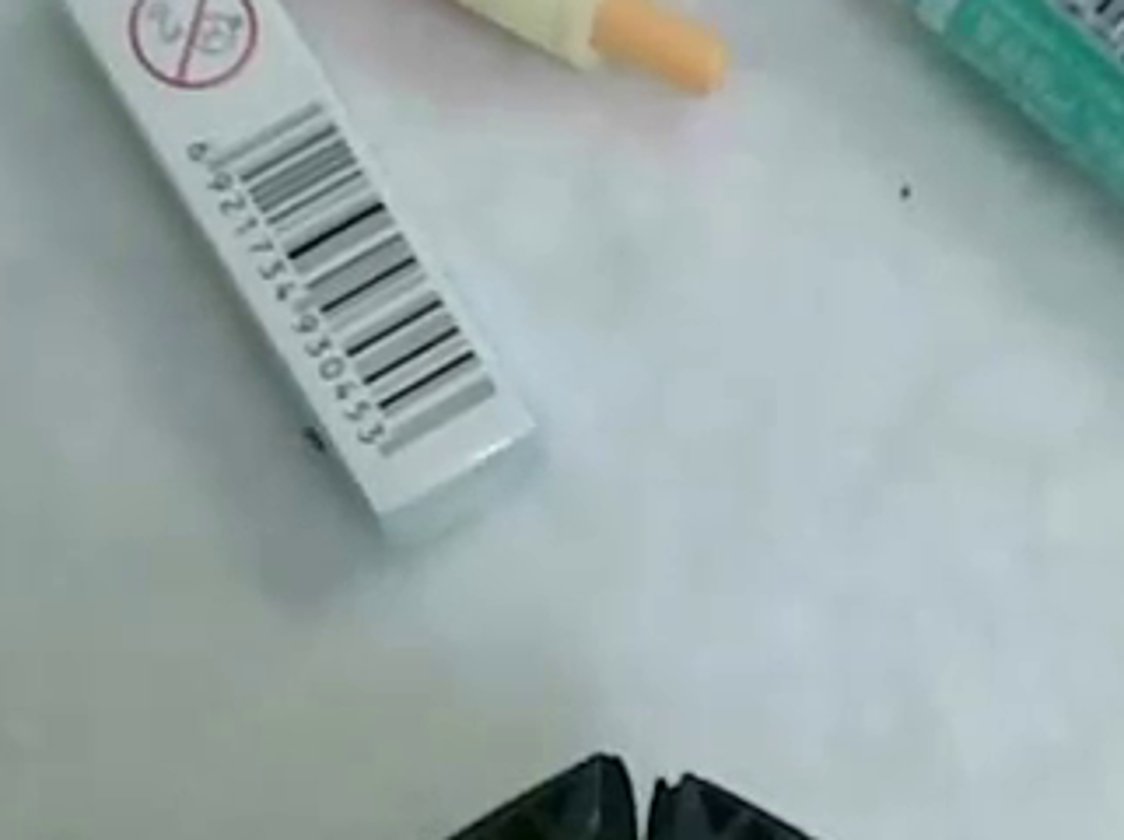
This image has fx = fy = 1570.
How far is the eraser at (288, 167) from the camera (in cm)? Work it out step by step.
Real size ≈ 1.5 cm
Edges: (195, 222), (352, 130)
Size in the image = √((352 − 195)² + (222 − 130)²) = 182 px
Depth = focal length × real size / size in the image = 1570 × 1.5 / 182 = 12.9 cm
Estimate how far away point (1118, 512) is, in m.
0.145
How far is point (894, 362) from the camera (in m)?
0.145
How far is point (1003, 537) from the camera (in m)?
0.144
